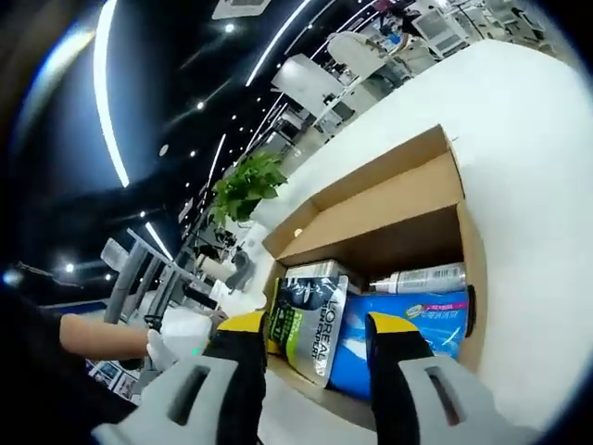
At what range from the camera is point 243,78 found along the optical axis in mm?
3119

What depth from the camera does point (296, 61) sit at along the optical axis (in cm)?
382.2

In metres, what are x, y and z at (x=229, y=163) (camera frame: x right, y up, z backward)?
(-2.322, 1.760, -4.938)

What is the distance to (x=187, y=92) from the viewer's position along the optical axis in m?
1.993

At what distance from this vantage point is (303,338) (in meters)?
0.191

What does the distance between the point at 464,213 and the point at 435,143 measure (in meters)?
0.166

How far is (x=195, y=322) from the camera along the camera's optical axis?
0.175 m

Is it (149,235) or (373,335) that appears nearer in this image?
(373,335)

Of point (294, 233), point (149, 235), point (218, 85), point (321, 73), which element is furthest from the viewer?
point (321, 73)

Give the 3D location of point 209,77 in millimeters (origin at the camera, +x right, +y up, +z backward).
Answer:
(-1696, 2470, -2193)

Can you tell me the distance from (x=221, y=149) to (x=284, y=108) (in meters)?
2.168

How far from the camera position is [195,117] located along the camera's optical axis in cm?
265.6

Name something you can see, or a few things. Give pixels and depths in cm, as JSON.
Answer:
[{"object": "potted plant", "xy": [246, 186], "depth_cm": 69.5}, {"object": "white bottle", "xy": [421, 279], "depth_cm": 16.1}, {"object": "pouch", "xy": [310, 315], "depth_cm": 20.1}]

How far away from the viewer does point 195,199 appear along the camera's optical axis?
15.232ft

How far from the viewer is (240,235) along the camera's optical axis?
1.518 m

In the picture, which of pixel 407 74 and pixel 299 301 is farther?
pixel 407 74

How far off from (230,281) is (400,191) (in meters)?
0.643

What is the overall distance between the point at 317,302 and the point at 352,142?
0.639 metres
